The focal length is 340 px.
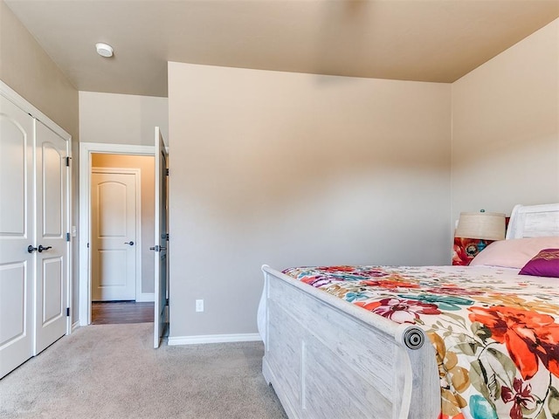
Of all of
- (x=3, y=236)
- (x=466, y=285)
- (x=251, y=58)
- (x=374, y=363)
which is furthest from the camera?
(x=251, y=58)

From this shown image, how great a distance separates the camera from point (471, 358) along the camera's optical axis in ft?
2.75

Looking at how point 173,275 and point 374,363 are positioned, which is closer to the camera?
point 374,363

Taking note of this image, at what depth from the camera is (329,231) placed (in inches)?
133

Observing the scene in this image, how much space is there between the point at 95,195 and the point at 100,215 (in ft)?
1.05

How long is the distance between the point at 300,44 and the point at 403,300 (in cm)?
243

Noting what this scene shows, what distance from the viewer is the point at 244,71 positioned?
10.7ft

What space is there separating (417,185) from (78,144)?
12.2 feet

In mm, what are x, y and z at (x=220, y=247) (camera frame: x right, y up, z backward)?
(-556, -358, -3178)

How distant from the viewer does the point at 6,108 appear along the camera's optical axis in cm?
235

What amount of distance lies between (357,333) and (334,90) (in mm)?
2914

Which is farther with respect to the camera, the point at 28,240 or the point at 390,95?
the point at 390,95

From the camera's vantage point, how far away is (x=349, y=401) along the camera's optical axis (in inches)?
42.2

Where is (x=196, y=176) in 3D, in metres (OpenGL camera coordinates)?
(-0.78, 0.31, -3.15)

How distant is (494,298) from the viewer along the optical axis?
1169 millimetres

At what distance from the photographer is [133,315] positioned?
13.8ft

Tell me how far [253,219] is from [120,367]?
1612 mm

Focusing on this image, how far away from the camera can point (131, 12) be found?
240 centimetres

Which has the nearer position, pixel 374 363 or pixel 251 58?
pixel 374 363

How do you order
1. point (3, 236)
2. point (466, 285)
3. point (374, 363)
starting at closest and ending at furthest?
point (374, 363) < point (466, 285) < point (3, 236)

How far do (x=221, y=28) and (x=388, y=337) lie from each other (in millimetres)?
2564

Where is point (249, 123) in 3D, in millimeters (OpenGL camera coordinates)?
(-292, 834, -3266)

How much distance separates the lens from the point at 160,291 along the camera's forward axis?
10.1 feet
